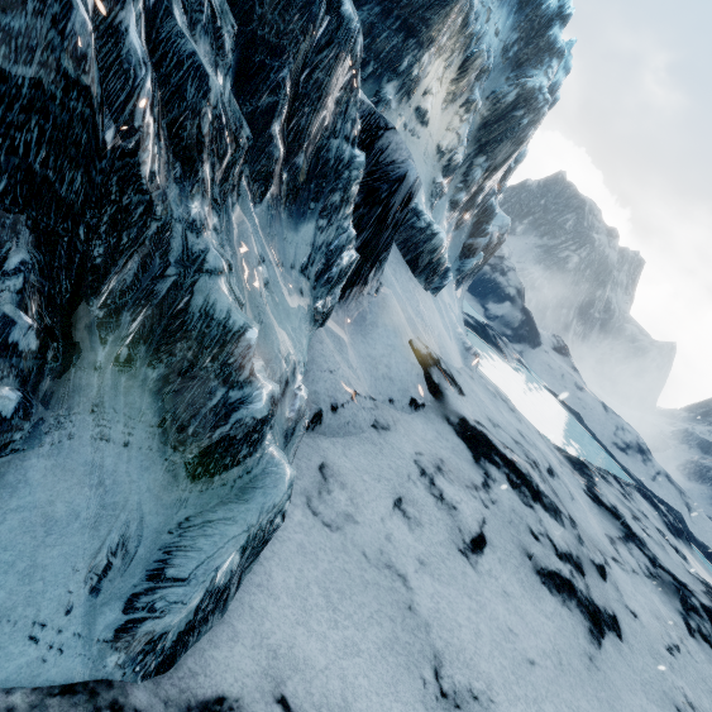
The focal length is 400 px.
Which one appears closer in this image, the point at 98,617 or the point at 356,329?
the point at 98,617

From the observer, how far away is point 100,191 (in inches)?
81.3

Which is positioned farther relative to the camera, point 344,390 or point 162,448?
point 344,390

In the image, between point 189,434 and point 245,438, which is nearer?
point 189,434

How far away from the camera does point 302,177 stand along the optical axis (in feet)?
15.8

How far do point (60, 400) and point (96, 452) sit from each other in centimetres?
36

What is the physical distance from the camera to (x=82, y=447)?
2.24 m

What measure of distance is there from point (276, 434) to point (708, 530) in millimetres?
49477

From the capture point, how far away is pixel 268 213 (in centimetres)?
440

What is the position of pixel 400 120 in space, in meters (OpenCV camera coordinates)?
(1.44, -7.68, 13.15)

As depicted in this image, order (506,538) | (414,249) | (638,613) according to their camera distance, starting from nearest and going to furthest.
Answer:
(506,538)
(638,613)
(414,249)

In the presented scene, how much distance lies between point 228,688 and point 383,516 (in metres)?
2.72

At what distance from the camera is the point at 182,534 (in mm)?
2563

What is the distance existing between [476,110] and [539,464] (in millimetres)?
12927

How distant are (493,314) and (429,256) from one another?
3524cm

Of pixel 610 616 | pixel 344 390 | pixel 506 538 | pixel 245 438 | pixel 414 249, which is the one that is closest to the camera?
pixel 245 438

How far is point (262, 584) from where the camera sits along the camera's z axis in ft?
10.9

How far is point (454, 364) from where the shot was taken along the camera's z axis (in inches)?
515

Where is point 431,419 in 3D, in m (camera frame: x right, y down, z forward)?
(1.58, 1.31, 8.47)

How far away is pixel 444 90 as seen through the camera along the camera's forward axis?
1424 cm

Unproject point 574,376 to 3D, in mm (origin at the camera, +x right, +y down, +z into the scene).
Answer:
(24443, 2235, 45587)

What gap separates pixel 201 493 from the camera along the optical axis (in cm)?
274

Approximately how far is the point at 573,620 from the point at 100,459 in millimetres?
7574
